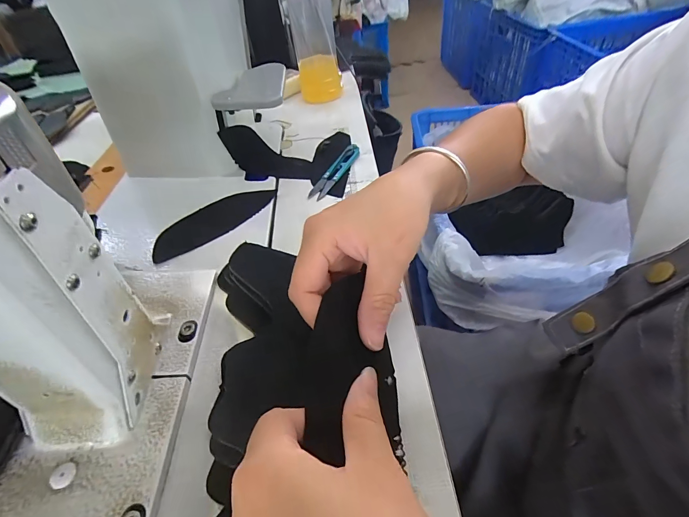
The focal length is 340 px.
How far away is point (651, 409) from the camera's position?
0.637 ft

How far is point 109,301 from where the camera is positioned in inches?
7.03

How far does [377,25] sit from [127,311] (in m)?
2.443

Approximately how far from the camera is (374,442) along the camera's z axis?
0.451 feet

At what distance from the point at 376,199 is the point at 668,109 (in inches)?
7.49

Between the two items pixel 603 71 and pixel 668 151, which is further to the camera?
pixel 603 71

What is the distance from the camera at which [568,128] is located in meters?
0.270

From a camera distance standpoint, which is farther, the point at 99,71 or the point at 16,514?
the point at 99,71

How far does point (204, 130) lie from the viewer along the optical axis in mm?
405

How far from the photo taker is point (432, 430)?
0.202m

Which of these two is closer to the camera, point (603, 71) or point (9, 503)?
point (9, 503)

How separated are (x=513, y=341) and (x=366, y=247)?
29.1cm

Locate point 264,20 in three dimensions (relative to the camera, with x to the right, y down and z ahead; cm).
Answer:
(-15.9, -47.4, 68.1)

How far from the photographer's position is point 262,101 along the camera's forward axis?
33.8cm

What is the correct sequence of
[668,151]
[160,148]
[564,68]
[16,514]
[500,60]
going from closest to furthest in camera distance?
[16,514] < [668,151] < [160,148] < [564,68] < [500,60]

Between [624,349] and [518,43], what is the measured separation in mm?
2016

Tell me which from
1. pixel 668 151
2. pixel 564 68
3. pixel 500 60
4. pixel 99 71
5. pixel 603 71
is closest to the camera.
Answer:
pixel 668 151

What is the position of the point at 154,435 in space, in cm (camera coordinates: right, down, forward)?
(-11.0, 10.3, 19.9)

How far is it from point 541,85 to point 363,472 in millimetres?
1968

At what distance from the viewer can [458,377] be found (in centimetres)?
36.0

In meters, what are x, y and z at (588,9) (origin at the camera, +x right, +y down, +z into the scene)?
(1.070, -1.093, 1.500)

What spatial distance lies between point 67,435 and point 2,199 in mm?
143

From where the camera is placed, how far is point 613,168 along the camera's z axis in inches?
10.17
